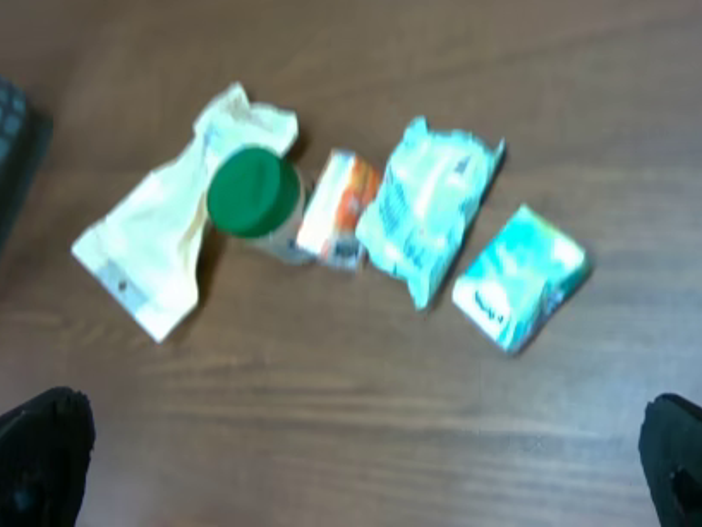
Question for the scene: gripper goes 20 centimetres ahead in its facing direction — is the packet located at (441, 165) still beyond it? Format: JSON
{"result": true}
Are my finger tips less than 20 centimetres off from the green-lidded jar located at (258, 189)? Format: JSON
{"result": false}
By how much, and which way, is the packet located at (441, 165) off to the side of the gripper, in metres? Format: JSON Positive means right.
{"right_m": 0.044}
